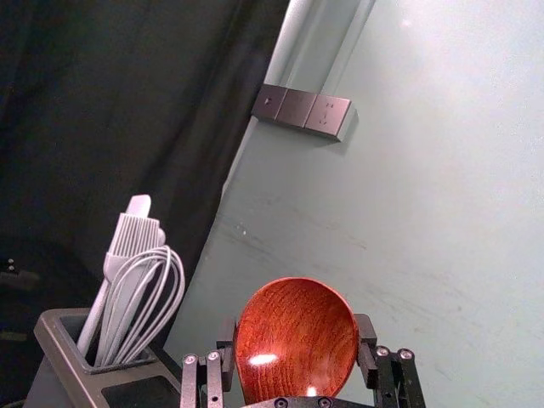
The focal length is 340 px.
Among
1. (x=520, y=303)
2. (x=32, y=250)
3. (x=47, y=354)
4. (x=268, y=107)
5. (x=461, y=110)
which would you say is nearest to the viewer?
(x=47, y=354)

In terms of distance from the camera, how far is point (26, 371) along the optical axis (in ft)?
1.29

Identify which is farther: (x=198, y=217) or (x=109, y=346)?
(x=198, y=217)

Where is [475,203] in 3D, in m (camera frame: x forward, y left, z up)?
(0.596, -0.366, 0.002)

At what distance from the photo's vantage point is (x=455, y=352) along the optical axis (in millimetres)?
576

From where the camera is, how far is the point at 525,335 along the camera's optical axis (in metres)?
0.53

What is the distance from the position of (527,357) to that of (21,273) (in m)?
0.71

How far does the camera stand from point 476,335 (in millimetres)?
565

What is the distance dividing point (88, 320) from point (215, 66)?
69.6cm

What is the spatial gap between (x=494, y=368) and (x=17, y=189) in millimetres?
943

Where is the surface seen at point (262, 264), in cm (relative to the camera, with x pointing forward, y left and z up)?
(81.7, 2.3, -14.6)

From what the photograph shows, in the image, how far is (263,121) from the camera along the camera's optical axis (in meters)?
0.88

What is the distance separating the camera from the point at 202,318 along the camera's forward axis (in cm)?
88.1

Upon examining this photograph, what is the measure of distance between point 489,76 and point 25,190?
0.94m

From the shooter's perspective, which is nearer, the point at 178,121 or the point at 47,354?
the point at 47,354

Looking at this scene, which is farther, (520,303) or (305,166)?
(305,166)

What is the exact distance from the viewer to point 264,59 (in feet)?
2.79

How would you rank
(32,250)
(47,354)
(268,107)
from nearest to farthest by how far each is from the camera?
(47,354), (32,250), (268,107)

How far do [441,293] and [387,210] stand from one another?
7.22 inches

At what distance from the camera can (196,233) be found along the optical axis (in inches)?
35.14

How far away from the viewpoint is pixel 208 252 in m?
0.91

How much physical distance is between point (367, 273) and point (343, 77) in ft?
1.47

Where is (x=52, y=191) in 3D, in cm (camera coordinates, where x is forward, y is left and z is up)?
(71.5, 47.2, 2.8)
